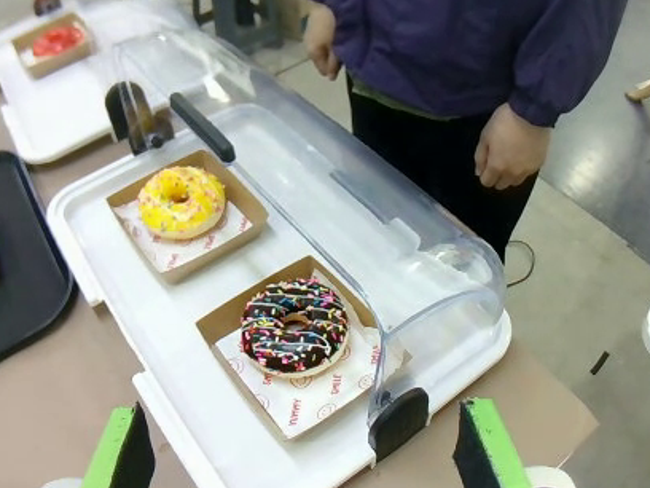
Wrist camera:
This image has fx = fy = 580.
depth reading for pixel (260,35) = 259 cm
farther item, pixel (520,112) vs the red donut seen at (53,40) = the red donut seen at (53,40)
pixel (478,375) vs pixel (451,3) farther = pixel (451,3)
